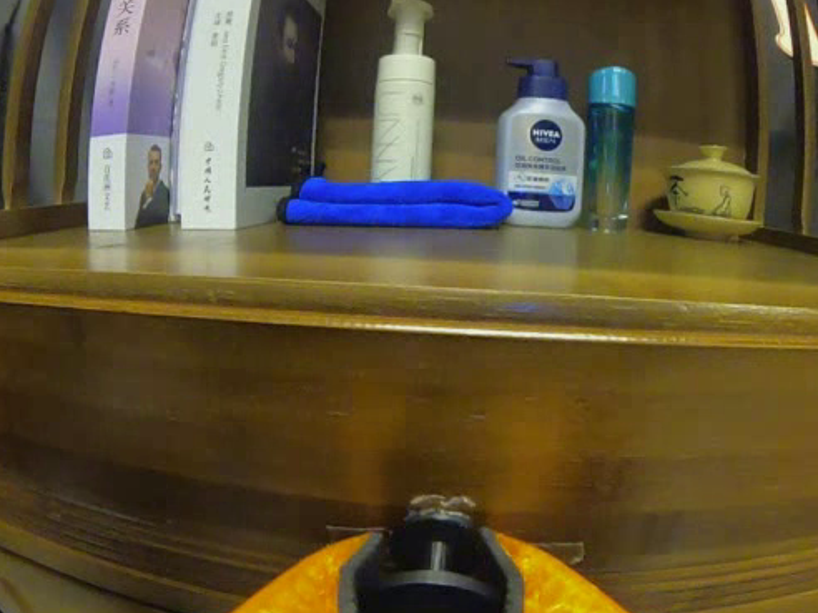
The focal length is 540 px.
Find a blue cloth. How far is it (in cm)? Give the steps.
Position in the image: (346, 205)
Opposite edges: (285, 201), (511, 206)
Apparent size = sqrt((511 - 285)^2 + (206 - 201)^2) = 226 px
Physical size ≈ 13.5 cm
Depth = focal length * physical size / apparent size = 540 * 13.5 / 226 = 32.3 cm
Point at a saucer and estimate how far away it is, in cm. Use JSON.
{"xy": [702, 225], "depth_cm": 37.2}
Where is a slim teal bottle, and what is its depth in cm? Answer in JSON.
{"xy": [612, 88], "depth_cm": 34.7}
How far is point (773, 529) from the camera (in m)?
0.138
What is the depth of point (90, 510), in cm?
15.0
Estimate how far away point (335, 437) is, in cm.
13.5
